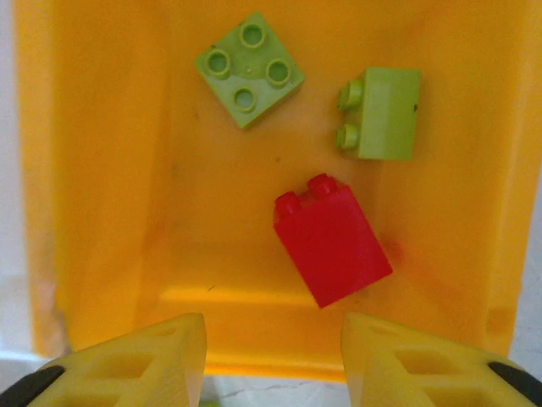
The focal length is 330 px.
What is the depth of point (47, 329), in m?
0.086
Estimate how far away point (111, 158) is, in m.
0.105
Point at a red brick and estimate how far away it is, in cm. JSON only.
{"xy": [332, 248], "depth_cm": 12.5}
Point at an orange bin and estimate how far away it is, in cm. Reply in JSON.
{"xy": [93, 212], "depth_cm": 9.6}
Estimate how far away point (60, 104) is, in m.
0.081
